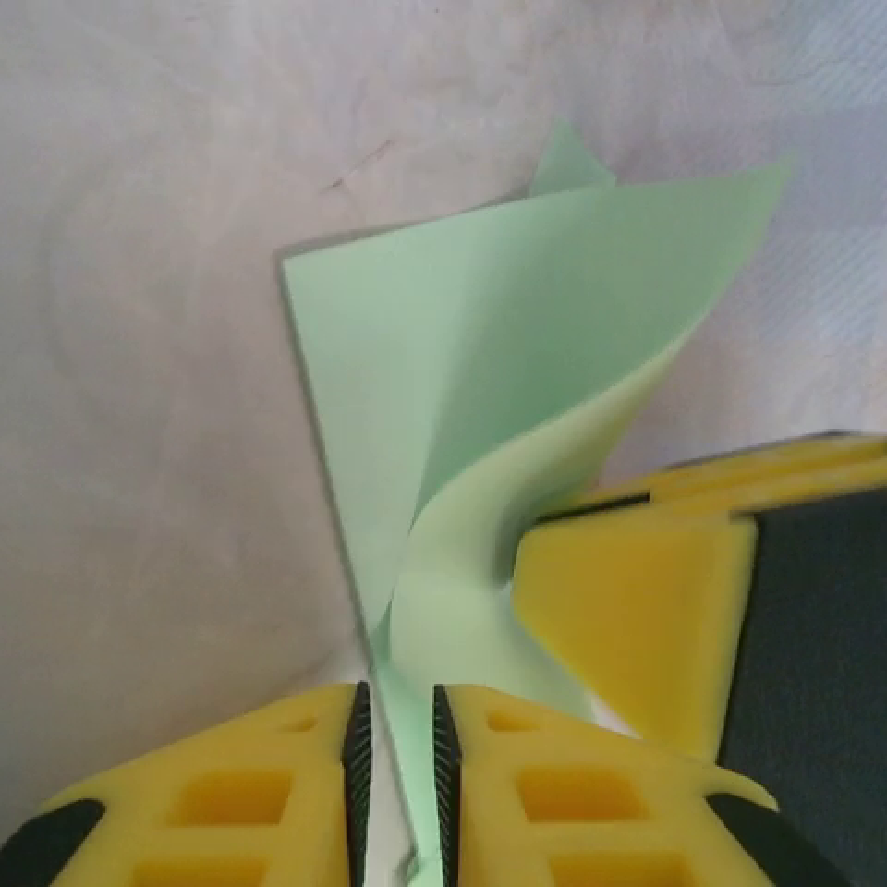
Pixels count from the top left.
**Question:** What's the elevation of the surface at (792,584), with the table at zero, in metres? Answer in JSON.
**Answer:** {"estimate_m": 0.047}

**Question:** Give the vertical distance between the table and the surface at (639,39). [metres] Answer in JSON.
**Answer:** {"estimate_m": 0.000}

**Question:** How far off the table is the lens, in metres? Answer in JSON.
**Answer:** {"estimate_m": 0.072}

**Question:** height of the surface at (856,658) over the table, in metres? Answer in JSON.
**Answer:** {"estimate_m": 0.054}

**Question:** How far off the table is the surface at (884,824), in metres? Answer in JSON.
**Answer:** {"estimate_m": 0.058}

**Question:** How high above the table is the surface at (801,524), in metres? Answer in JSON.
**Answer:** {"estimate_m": 0.047}

